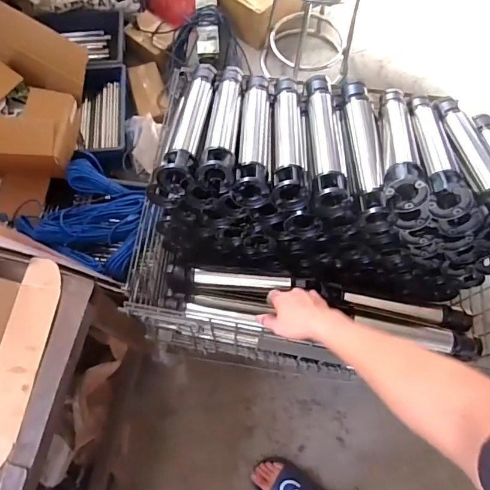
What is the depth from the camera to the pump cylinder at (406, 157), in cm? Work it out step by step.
Edges: (399, 90), (406, 211)
Real span parallel to the image plane ≈ 25.1 cm
Span in the image = sqrt((406 - 399)^2 + (211 - 90)^2) = 121 px
Focal length ≈ 430 px
Distance from the camera = focal length * real span / span in the image = 430 * 25.1 / 121 = 89.2 cm
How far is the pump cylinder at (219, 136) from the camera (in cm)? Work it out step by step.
Edges: (232, 66), (212, 190)
Real span parallel to the image plane ≈ 26.9 cm
Span in the image = sqrt((232 - 212)^2 + (190 - 66)^2) = 126 px
Distance from the camera = focal length * real span / span in the image = 430 * 26.9 / 126 = 91.8 cm
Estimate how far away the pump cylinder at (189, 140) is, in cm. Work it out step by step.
Edges: (211, 65), (166, 196)
Real span parallel to the image plane ≈ 30.0 cm
Span in the image = sqrt((211 - 166)^2 + (196 - 65)^2) = 139 px
Distance from the camera = focal length * real span / span in the image = 430 * 30.0 / 139 = 92.8 cm
